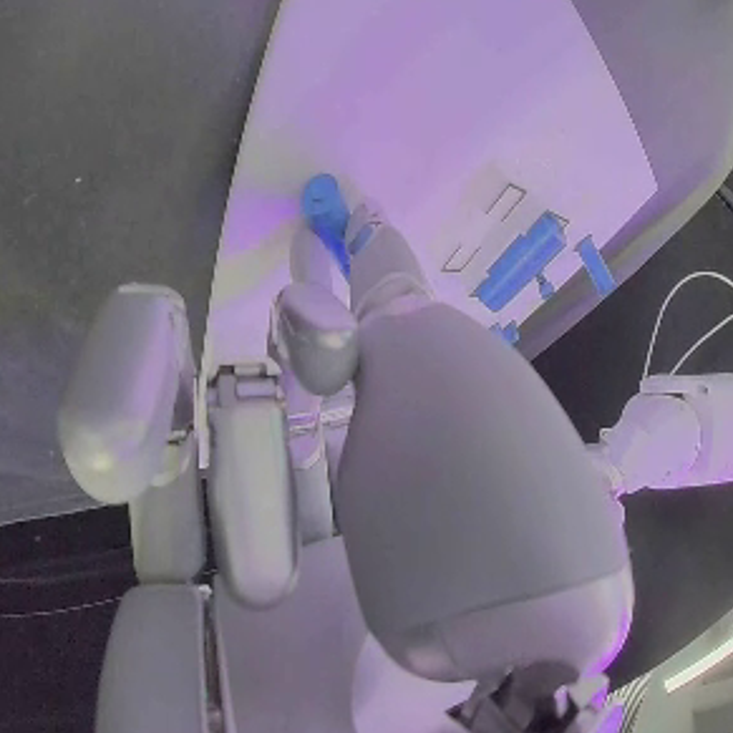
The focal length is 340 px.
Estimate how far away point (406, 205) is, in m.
0.147
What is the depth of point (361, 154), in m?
0.115
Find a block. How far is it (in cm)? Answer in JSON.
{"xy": [522, 255], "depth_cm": 18.0}
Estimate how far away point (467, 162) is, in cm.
14.1
